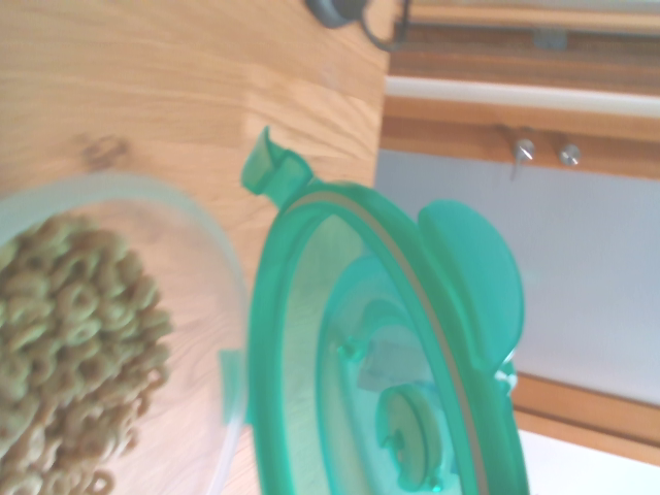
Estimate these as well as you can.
**Question:** How far is the spot at x=232, y=117 from where the picture was taken? [metres]
**Answer:** Approx. 0.39 m

**Question:** I'd like the distance from the camera to the spot at x=60, y=162. [metres]
**Answer:** Approx. 0.28 m

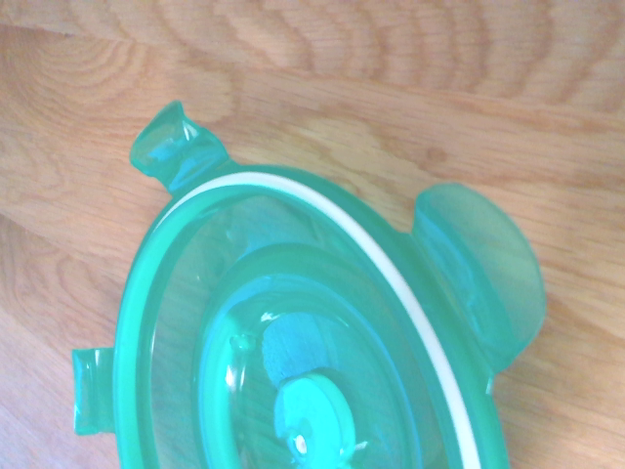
**Question:** How far is the spot at x=398, y=166 from where the picture was taken? [metres]
**Answer:** Approx. 0.17 m

**Question:** I'd like the distance from the camera to the spot at x=222, y=112. [metres]
**Answer:** Approx. 0.21 m

